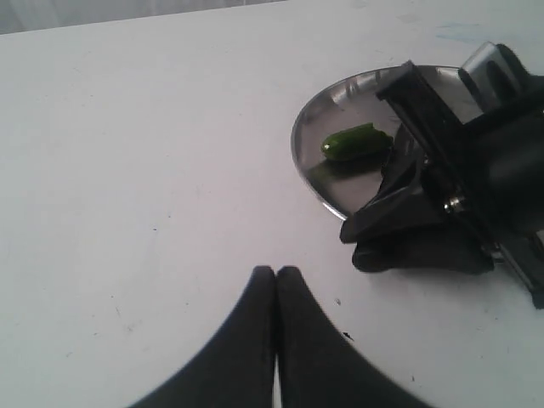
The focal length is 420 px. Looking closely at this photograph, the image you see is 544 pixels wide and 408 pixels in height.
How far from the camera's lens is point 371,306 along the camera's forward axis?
251 mm

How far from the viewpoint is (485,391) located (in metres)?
0.211

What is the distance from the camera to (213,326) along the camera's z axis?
24.6cm

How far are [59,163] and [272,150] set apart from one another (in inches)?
7.56

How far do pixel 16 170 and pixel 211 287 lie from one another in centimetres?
23.0

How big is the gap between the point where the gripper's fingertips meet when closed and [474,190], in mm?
117

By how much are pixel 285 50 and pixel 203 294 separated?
1.245 ft

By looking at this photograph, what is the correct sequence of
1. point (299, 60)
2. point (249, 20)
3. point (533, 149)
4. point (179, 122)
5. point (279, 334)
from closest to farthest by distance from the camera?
point (279, 334) → point (533, 149) → point (179, 122) → point (299, 60) → point (249, 20)

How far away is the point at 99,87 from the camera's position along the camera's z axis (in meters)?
0.494

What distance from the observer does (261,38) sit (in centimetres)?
58.2

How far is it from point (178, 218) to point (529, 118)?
0.231 m

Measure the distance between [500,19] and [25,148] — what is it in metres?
0.613

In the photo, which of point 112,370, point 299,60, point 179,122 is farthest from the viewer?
point 299,60

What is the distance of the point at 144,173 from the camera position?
1.186ft

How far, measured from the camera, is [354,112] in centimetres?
41.4

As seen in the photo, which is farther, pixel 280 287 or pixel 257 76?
pixel 257 76

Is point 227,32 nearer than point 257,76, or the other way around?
point 257,76

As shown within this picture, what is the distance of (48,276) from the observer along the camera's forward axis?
281 millimetres

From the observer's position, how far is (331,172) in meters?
0.348

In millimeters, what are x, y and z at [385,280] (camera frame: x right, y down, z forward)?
(72, 60, 264)

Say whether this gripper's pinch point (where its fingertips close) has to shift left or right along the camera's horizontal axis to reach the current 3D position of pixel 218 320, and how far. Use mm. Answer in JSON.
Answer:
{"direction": "left", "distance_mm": 32}

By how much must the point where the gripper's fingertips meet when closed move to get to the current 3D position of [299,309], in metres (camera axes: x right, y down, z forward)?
(0.005, -0.005, -0.029)

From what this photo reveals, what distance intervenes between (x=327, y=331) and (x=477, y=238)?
15.4 centimetres

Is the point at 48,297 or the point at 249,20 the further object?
the point at 249,20

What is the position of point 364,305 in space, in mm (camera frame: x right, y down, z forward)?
(56, 72, 252)

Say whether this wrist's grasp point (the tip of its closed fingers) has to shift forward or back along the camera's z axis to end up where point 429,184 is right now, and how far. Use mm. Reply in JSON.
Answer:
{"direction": "forward", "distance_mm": 83}

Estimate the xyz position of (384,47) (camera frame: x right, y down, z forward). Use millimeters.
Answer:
(145, -175, 536)
